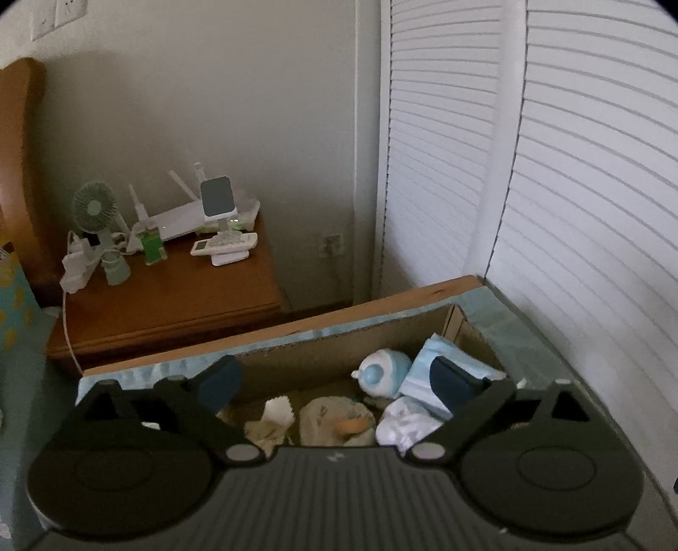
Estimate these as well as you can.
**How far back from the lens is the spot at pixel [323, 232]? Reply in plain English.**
91.0 cm from the camera.

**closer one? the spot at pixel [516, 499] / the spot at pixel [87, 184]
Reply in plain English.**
Looks like the spot at pixel [516, 499].

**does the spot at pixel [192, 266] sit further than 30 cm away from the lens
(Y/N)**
Y

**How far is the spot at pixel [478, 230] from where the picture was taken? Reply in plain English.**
The camera is 43.2 cm from the spot at pixel [478, 230].

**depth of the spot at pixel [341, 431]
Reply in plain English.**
It's about 22.6 cm away.

